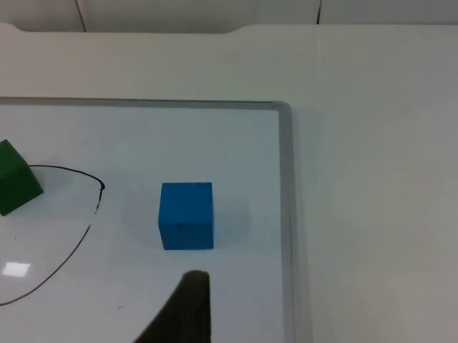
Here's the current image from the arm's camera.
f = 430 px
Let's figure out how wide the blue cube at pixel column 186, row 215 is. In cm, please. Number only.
4.9

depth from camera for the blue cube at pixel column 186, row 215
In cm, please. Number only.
39.4

